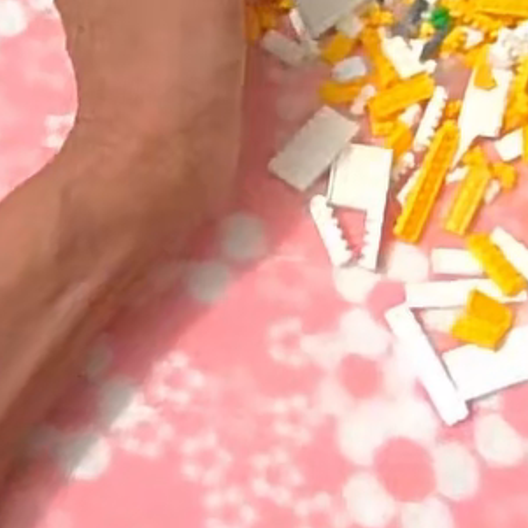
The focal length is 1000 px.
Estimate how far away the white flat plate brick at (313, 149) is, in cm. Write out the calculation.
Edges: (343, 115), (284, 182)
Actual size ≈ 3.1 cm
Size in the image = √((343 - 284)² + (182 - 115)²) = 89 px
Distance = focal length × actual size / size in the image = 1000 × 3.1 / 89 = 34.8 cm
